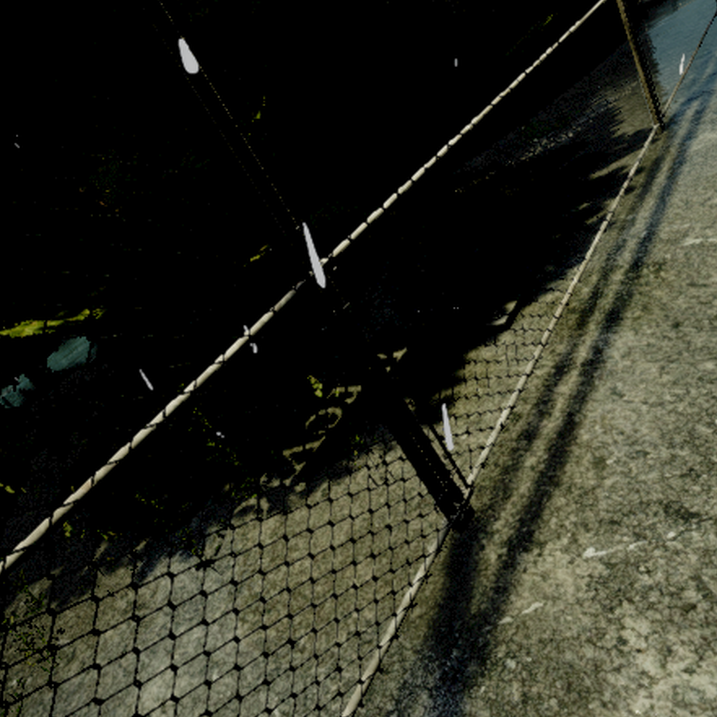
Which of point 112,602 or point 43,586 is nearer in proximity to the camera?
point 112,602

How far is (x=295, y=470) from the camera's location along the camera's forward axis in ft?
12.8

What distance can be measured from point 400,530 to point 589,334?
1.77m

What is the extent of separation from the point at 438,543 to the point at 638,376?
148 cm

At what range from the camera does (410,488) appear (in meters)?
3.09

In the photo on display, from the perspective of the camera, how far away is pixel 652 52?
8.85 meters

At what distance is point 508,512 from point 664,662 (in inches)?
34.7

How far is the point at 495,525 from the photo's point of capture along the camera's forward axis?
257cm

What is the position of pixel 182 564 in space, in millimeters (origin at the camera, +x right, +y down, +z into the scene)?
(-1255, 1465, 3628)

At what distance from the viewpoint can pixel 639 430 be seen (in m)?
2.68

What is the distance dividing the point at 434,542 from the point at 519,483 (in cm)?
55

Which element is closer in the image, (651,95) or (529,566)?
(529,566)

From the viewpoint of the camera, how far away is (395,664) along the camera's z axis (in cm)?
224

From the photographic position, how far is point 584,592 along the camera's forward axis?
211 cm

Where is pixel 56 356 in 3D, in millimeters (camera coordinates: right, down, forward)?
(-11579, -45, 19153)

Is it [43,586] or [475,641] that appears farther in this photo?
[43,586]

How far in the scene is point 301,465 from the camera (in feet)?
12.8

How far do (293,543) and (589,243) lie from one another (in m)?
3.39

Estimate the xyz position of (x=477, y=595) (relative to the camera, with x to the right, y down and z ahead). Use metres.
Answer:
(0.51, 1.03, 2.31)

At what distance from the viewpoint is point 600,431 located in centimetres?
276

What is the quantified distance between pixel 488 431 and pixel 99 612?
9.95ft

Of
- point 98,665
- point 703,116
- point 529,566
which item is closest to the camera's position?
point 98,665

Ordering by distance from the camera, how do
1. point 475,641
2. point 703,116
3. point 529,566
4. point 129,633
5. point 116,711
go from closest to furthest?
point 475,641 < point 529,566 < point 116,711 < point 129,633 < point 703,116
